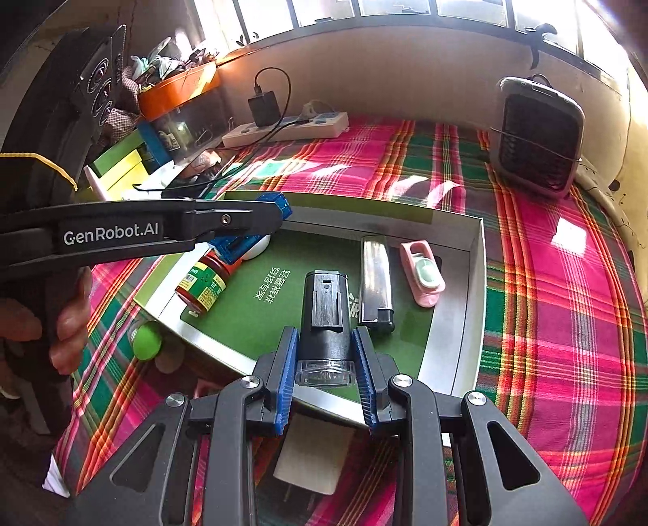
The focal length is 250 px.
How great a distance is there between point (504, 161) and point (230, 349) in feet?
1.098

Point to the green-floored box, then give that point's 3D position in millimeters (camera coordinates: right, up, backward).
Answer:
(478, 259), at (104, 8, -143)

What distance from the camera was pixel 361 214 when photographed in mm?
194

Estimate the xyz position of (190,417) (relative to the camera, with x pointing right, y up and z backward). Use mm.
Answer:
(-42, -46, -61)

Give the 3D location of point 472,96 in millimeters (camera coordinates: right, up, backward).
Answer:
(259, 304, -292)

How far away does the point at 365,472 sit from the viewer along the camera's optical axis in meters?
0.100

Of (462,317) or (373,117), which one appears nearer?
(462,317)

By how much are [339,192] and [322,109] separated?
0.895ft

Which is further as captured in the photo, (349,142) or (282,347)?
(349,142)

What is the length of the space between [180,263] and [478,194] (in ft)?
1.012

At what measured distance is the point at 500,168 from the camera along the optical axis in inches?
8.73

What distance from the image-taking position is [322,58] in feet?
1.176

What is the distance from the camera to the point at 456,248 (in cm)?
17.6

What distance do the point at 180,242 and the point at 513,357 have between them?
187 mm

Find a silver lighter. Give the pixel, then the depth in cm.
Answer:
[376,279], 16.3 cm

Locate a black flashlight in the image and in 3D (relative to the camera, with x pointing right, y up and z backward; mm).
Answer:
(326, 311), at (2, -20, -120)

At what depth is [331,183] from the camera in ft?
0.878

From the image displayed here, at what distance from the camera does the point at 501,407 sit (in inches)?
4.01

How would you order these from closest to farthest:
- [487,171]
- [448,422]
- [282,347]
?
[448,422]
[282,347]
[487,171]

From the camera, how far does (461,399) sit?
6.9 cm
